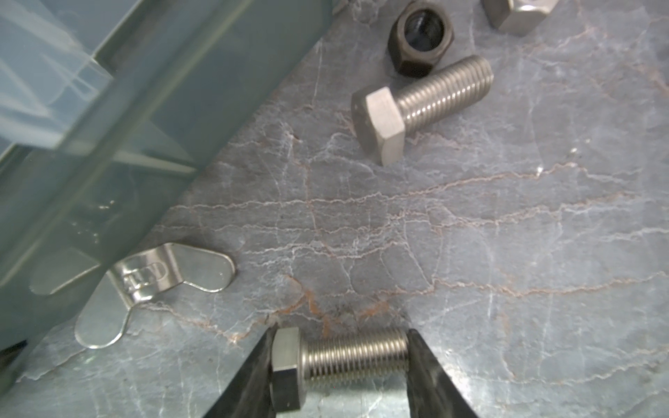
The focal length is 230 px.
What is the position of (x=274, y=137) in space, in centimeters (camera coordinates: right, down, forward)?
(-2.8, -2.7, 9.7)

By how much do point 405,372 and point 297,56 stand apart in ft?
0.361

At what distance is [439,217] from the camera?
9.8 centimetres

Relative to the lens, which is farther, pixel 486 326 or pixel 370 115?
pixel 486 326

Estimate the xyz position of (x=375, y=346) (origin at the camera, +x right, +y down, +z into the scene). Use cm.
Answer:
(1.2, 4.8, 8.6)

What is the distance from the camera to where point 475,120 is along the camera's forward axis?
0.317 feet

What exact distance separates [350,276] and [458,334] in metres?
0.051

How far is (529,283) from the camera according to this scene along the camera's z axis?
0.098 m

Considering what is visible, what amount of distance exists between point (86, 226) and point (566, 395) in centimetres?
18.3

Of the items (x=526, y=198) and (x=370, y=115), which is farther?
(x=526, y=198)

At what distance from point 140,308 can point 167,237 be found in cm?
3.2

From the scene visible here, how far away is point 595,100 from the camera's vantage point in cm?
9.6

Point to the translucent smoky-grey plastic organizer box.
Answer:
[108,108]

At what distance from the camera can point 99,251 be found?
0.077 metres

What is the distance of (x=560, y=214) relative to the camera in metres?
0.097

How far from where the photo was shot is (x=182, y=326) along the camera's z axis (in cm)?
10.0

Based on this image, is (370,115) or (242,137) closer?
(370,115)

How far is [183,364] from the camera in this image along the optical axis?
0.330 feet
